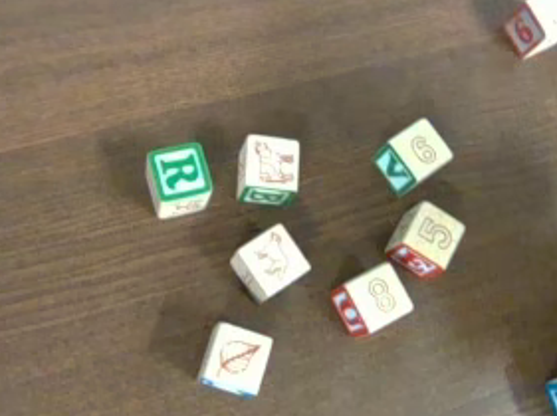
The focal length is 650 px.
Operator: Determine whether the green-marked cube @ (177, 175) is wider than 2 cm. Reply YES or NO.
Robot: YES
